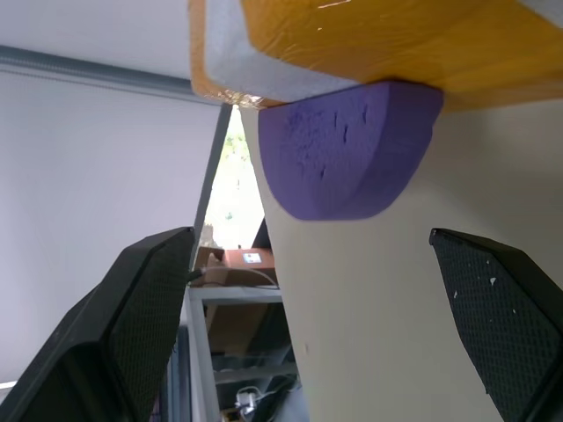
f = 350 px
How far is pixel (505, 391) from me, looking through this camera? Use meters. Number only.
0.070
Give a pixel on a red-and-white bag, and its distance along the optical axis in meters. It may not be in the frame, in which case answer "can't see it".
can't see it
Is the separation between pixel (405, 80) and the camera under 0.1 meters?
yes
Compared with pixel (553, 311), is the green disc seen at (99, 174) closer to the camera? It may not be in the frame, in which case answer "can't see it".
can't see it
